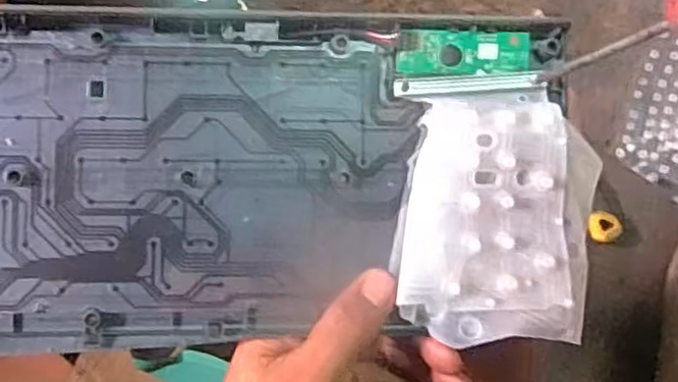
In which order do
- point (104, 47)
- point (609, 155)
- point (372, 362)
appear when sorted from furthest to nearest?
point (609, 155) → point (372, 362) → point (104, 47)

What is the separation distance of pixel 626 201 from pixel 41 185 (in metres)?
0.74

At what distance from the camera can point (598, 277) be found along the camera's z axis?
0.88m

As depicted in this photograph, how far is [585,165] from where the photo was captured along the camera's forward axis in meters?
0.35

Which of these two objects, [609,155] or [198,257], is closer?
[198,257]

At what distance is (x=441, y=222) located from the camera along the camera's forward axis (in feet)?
1.05

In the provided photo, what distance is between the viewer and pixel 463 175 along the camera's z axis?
32.2 centimetres

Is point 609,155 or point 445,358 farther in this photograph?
point 609,155

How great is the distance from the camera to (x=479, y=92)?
333 mm

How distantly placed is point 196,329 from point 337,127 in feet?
0.37

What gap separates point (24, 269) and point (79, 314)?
0.03m

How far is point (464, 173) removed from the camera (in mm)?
322

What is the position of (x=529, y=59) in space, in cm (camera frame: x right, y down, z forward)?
(9.2, -6.5, 34.4)

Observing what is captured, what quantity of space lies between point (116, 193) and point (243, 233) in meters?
0.06

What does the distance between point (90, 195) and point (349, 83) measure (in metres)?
0.13

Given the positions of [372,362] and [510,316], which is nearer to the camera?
[510,316]

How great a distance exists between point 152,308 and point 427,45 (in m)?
0.18

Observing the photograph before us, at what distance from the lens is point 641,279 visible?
859 millimetres

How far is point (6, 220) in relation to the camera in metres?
0.30

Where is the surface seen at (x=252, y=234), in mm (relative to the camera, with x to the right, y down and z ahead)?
(-40, 20, 320)

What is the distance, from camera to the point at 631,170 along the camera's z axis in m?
0.87

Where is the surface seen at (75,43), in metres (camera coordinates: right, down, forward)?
(-0.121, -0.068, 0.305)

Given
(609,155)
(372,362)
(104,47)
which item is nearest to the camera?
(104,47)
